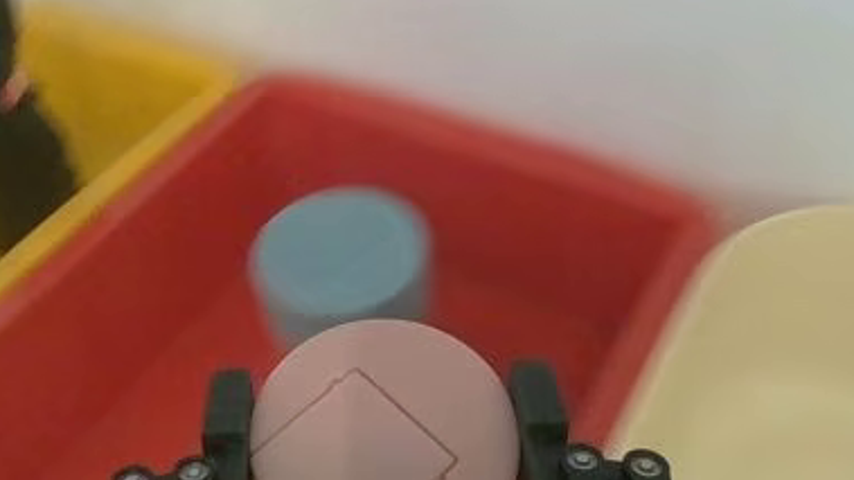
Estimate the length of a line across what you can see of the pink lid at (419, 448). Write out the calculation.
Physical span ≈ 4.7 cm
Edges: (253, 459), (518, 443)
Apparent span = √((518 − 253)² + (459 − 443)²) = 265 px
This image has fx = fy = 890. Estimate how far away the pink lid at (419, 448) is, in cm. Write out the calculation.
Distance = focal length × physical span ÷ apparent span = 890 × 4.7 ÷ 265 = 15.8 cm
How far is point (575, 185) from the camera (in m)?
0.33
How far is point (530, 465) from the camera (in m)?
0.15
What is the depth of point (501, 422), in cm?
16.0
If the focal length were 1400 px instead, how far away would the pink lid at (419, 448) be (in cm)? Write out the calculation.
Distance = focal length × physical span ÷ apparent span = 1400 × 4.7 ÷ 265 = 24.8 cm
